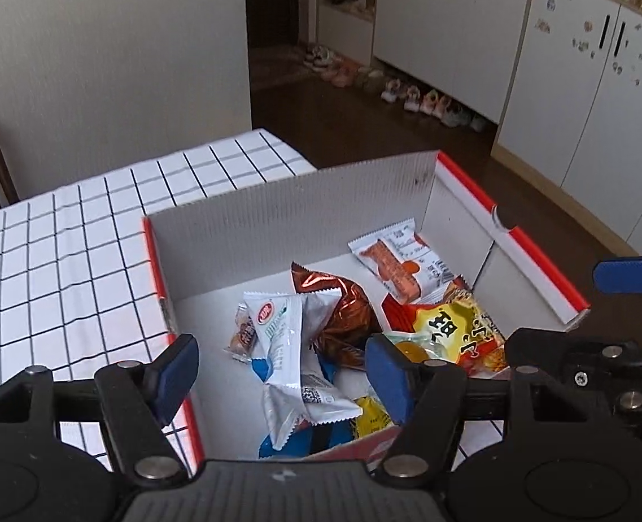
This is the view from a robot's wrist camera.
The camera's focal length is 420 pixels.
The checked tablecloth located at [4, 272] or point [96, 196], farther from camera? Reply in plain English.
Point [96, 196] sits farther back.
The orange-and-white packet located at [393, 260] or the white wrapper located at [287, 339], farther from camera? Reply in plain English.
The orange-and-white packet sits farther back.
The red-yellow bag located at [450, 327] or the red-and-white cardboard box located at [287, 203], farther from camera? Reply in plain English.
The red-and-white cardboard box sits farther back.
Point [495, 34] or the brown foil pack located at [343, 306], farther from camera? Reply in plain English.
Point [495, 34] sits farther back.
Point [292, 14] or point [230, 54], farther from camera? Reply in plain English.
Point [292, 14] sits farther back.
